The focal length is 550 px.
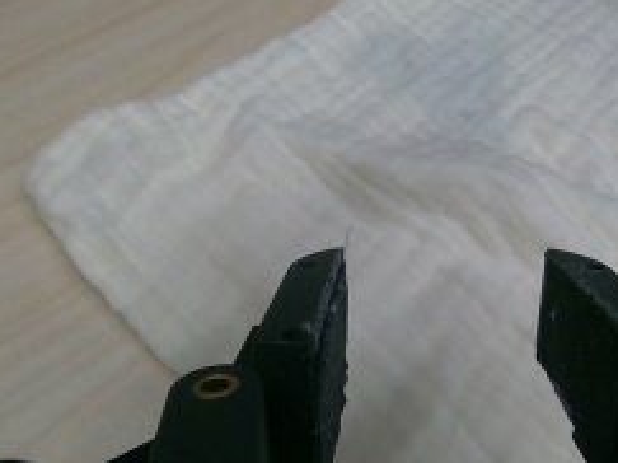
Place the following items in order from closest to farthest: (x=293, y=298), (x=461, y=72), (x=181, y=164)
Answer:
(x=293, y=298) → (x=181, y=164) → (x=461, y=72)

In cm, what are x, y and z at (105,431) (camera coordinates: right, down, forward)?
(-4.9, 4.9, 14.2)

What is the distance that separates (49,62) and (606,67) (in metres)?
0.207

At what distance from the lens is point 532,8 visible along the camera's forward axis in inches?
8.95

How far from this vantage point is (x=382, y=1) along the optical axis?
0.752ft

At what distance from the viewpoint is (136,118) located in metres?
0.196

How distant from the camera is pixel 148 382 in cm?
14.9

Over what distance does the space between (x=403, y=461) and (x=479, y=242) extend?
70mm

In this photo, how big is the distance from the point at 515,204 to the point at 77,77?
0.155 metres

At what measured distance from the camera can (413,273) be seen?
0.163 m

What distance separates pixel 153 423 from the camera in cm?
14.3

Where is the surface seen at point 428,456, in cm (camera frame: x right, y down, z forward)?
(3.0, 5.7, 13.5)

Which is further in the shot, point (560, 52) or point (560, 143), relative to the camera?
point (560, 52)

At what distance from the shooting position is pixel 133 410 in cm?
14.5

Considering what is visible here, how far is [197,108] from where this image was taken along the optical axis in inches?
7.81

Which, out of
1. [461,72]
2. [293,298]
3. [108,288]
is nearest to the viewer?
[293,298]

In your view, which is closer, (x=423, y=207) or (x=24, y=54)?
(x=423, y=207)

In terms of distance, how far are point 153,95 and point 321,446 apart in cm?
15.8

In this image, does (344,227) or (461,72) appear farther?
(461,72)

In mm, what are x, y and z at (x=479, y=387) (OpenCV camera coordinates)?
(46, 43, 143)

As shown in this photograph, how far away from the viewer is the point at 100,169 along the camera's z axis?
7.30 inches

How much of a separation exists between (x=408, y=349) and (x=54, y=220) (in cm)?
11.0

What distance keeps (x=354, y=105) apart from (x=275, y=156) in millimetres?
36
